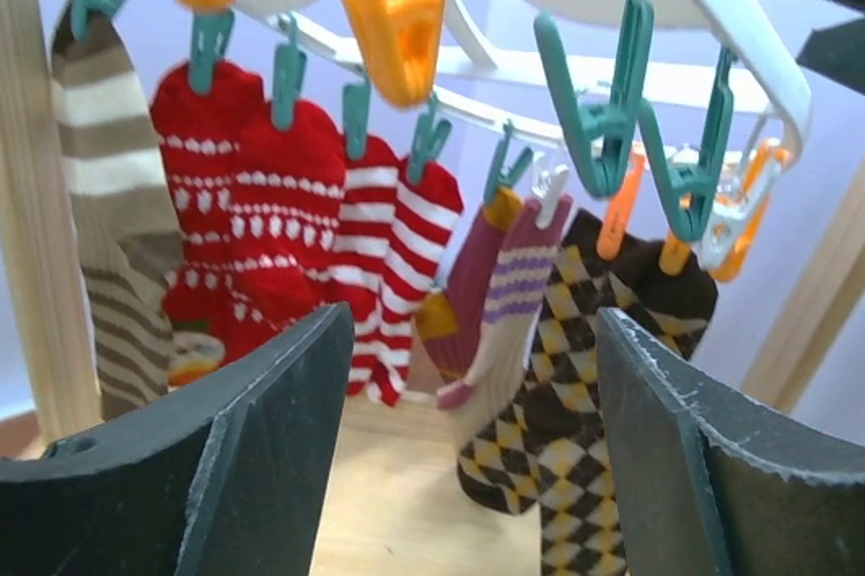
Query: Which side is the teal clip near (678, 181) on compared to the tan striped sock near (127, 230) in the image, right or left?
Result: right
Query: In which horizontal direction in the image should the gripper be moved to increase its clearance from the orange clip near (395, 15)?
Result: right
Query: The location of the tan striped sock near (127, 230): how do I move the purple-maroon-orange striped knit sock near (492, 378) there, using the camera's left/right, up/down and forward/back? Report lengths in meters.
Result: 0.224 metres left, 0.122 metres up and 0.122 metres back
Query: Imagine the robot picked up the purple-maroon-orange striped knit sock near (492, 378) and placed it at the orange clip near (395, 15). Would it have moved the object closer to the camera or farther from the camera?
Result: closer
Query: fingertips past the teal clip near (678, 181) after moving the gripper 0.2 metres forward? Write 1 for yes and 0 for no.
Result: 1
